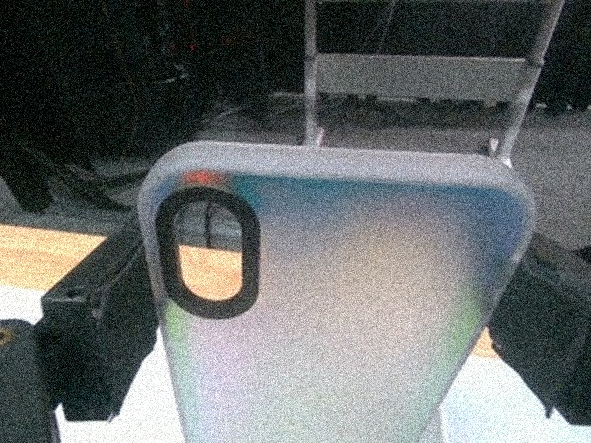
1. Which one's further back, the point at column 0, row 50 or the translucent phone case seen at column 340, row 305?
The point at column 0, row 50
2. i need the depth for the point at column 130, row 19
122.5 centimetres
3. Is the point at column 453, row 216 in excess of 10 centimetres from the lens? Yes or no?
No
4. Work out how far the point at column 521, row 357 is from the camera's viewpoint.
8.3 centimetres
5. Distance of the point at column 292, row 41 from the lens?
177.8 centimetres
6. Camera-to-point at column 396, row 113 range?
194.4 centimetres
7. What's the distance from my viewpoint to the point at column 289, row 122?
191.7 centimetres
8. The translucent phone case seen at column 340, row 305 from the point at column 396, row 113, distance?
199.9 centimetres
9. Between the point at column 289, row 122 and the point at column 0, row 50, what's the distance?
114.4 centimetres
